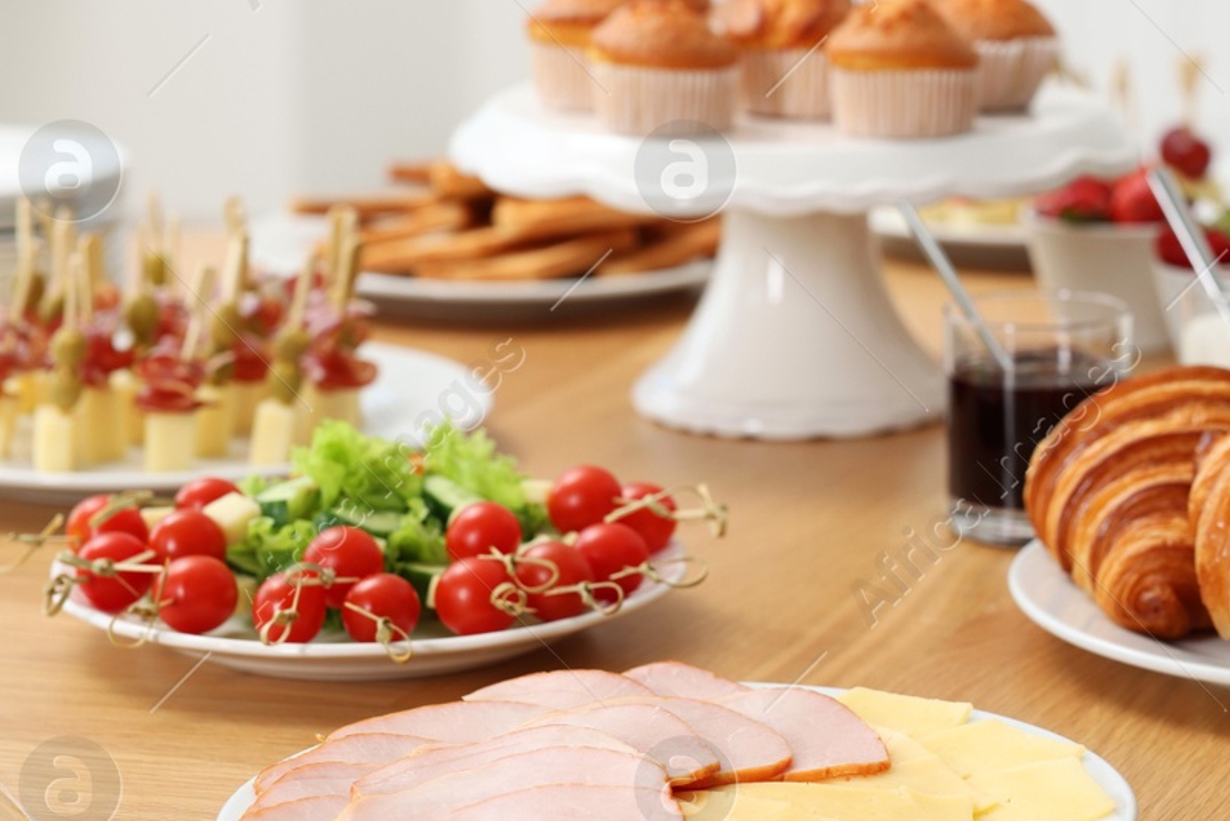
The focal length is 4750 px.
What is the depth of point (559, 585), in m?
1.56
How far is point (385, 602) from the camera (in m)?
1.54
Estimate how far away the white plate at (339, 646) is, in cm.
154.9
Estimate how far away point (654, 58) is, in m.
1.84
